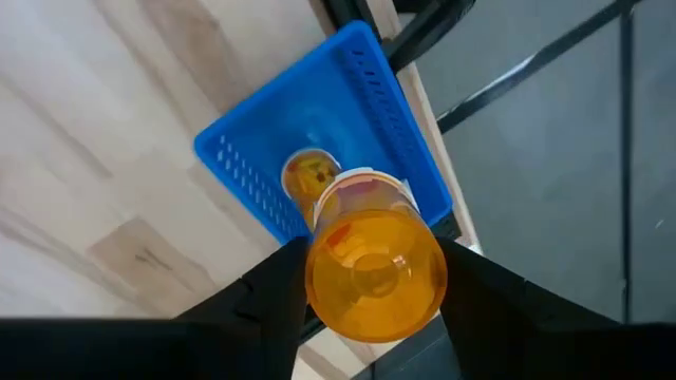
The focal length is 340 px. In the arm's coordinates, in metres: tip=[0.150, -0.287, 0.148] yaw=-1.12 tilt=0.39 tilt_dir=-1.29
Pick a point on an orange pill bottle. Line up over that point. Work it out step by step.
Orange pill bottle: at (375, 273)
Spot straight below the gripper: (371, 250)
Offset right in the image ≈ -0.008 m
Offset up in the image ≈ 0.005 m (as if seen from straight overhead; perspective puts the point's pixel below the landing spot)
Image right, in the arm's axes = (cos(yaw), sin(yaw)) = (cos(-1.12), sin(-1.12)) = (0.436, -0.900)
Image up, in the arm's axes = (-sin(yaw), cos(yaw)) = (0.900, 0.436)
Move = offset right * image right + offset up * image up = -0.008 * (0.436, -0.900) + 0.005 * (0.900, 0.436) = (0.001, 0.009) m
New position = tip + move = (0.150, -0.287) + (0.001, 0.009) = (0.151, -0.278) m
Distance to move = sqrt(0.001^2 + 0.009^2) = 0.009 m
Lined up before the move (within 0.02 m)? 0.009 < 0.02, so yes
